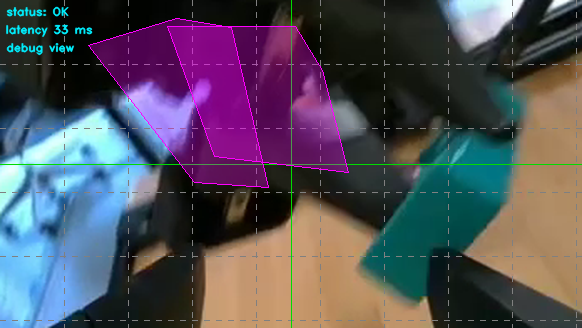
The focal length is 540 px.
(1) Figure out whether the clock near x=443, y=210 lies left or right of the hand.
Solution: To center on the clock near x=443, y=210, the arm must translate right.
